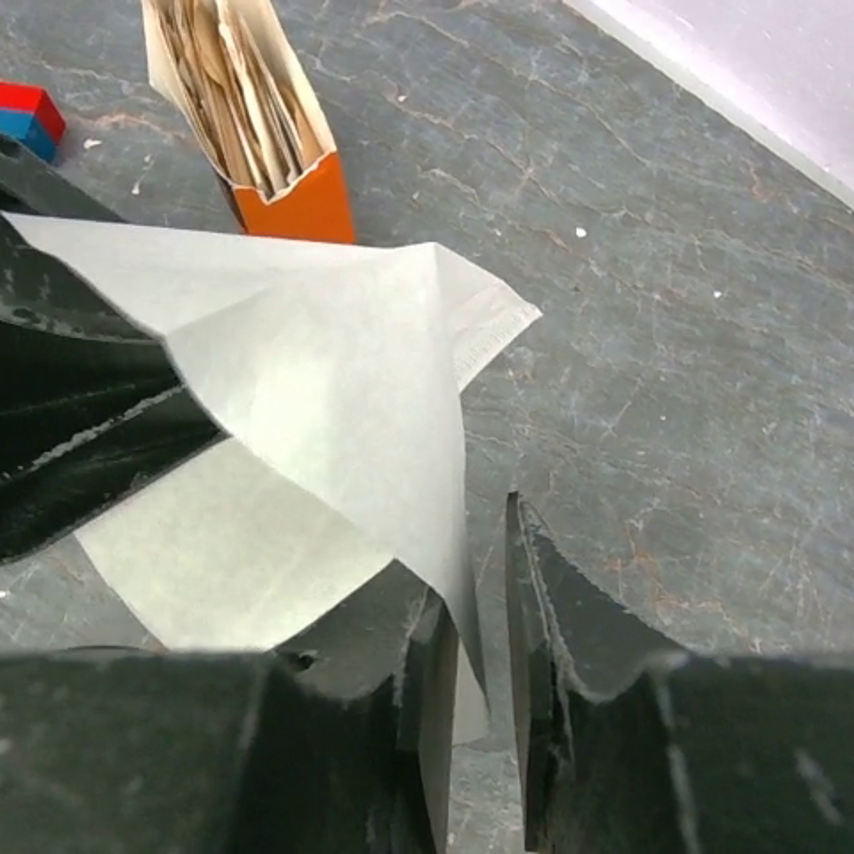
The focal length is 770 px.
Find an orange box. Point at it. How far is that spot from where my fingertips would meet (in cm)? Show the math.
Where the fingertips would meet: at (482, 516), depth ≈ 15.0 cm
Orange box: at (225, 66), depth ≈ 38.7 cm
Ahead = object depth − fingertip depth = 38.7 − 15.0 = 23.7 cm
Right of the fingertips ≈ -13.3 cm
Down from the fingertips ≈ -20.0 cm
Total distance = √(ahead² + right² + down²) = √(23.7² + (-13.3)² + (-20.0)²) = 33.7 cm
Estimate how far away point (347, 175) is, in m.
0.508
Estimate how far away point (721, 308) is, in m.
0.501
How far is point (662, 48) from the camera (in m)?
0.562
